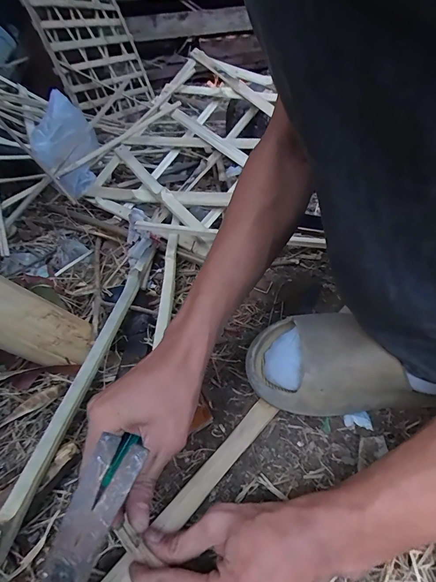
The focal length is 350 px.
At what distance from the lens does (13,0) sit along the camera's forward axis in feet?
5.63

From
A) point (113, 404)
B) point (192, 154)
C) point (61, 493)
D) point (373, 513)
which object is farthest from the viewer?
point (192, 154)

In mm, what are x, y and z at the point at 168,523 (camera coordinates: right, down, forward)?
(-41, 191, 289)

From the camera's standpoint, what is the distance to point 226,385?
40.7 centimetres

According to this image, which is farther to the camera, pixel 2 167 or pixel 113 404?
pixel 2 167

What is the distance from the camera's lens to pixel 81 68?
116.8cm

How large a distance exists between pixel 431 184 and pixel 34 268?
627mm

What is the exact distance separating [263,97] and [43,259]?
598 mm

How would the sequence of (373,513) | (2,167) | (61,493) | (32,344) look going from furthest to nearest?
(2,167), (32,344), (61,493), (373,513)

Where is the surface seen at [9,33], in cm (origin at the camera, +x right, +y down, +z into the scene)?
(-85.7, -105.9, 144.3)

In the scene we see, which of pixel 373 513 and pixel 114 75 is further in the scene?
pixel 114 75

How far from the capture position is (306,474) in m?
0.33

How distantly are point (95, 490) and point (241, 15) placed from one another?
7.378ft

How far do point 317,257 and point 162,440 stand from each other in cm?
43.8

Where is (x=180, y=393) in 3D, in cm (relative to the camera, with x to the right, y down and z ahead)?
(-3.0, 8.1, 27.7)

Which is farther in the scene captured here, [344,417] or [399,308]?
[344,417]

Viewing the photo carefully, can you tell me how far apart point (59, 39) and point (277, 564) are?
1.36 meters

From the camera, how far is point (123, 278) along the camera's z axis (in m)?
0.63

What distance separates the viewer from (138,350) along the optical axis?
1.544ft

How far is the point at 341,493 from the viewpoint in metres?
0.24

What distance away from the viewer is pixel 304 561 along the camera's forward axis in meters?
0.23

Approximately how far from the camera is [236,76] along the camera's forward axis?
847 mm
